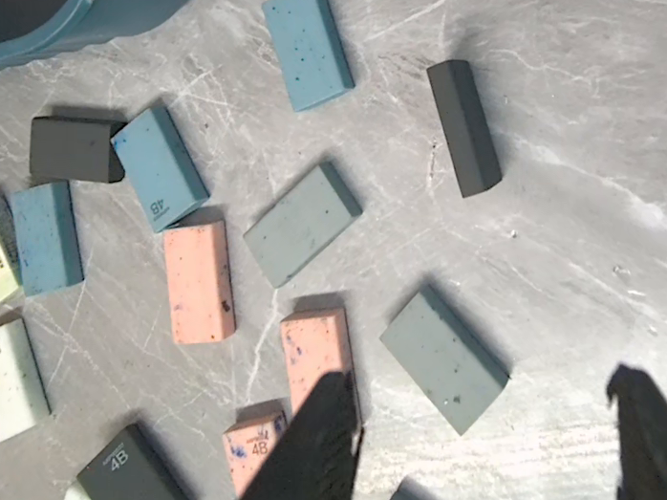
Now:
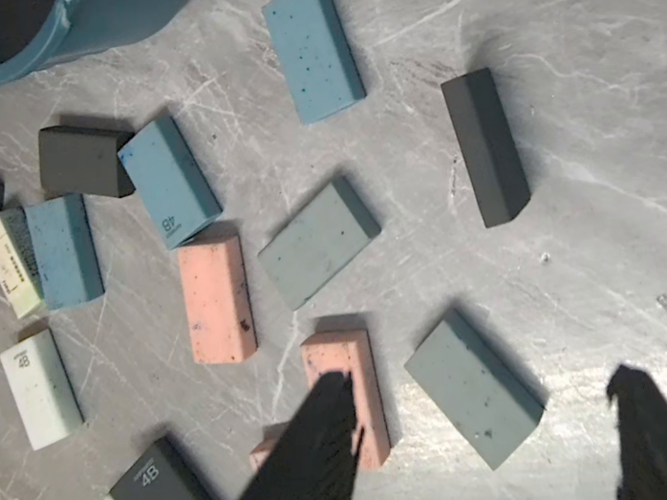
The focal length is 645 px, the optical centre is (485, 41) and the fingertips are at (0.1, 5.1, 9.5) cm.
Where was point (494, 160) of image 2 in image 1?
[473, 141]
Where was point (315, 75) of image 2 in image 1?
[309, 65]
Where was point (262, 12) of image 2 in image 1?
[261, 9]
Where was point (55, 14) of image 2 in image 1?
out of view
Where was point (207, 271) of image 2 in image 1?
[193, 252]
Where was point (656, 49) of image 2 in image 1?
[614, 45]
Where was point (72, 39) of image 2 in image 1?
[90, 18]
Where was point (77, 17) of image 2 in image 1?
out of view
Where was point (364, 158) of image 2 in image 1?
[349, 144]
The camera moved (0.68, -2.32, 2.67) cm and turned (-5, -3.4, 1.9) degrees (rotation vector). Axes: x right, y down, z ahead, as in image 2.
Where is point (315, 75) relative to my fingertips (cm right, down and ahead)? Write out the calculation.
Match in image 1: (309, 65)
Lens distortion: small
Corrected for the turn = (309, 65) rotated by (5, 3.4, -1.9) degrees = (349, 14)
Shift in y = 14 − 75 = -61 px
Pixels from centre = 14 − 41 = -27 px
Depth = (focal length × move down − pixels from centre × move ahead) ÷ shift = (645 × (-2.32) − (-27) × 2.67) ÷ (-61) = (-1496.4 − (-72.09)) ÷ (-61) = -1424.31 ÷ (-61) = 23.3 cm
Right of the camera = (x − centre x) × depth ÷ focal length = (315 − 485) × 23.3 ÷ 645 = -6.1 cm
Down from the camera = (y − centre y) × depth ÷ focal length = (75 − 41) × 23.3 ÷ 645 = 1.2 cm
From the fingertips = (right, down, depth) − fingertips = (-6.1, 1.2, 23.3) − (0.1, 5.1, 9.5) = (-6.2, -3.9, 13.8) cm
Between the fingers? no
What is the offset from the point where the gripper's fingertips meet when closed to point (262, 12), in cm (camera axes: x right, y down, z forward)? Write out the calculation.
Match in image 1: (261, 9)
Lens distortion: small
Corrected for the turn = (261, 9) rotated by (5, 3.4, -1.9) degrees = (300, -40)
Shift in y = -40 − 12 = -52 px
Pixels from centre = -40 − 41 = -81 px
Depth = (focal length × move down − pixels from centre × move ahead) ÷ shift = (645 × (-2.32) − (-81) × 2.67) ÷ (-52) = (-1496.4 − (-216.27)) ÷ (-52) = -1280.13 ÷ (-52) = 24.6 cm
Right of the camera = (x − centre x) × depth ÷ focal length = (262 − 485) × 24.6 ÷ 645 = -8.5 cm
Down from the camera = (y − centre y) × depth ÷ focal length = (12 − 41) × 24.6 ÷ 645 = -1.1 cm
From the fingertips = (right, down, depth) − fingertips = (-8.5, -1.1, 24.6) − (0.1, 5.1, 9.5) = (-8.6, -6.2, 15.1) cm
Between the fingers? no
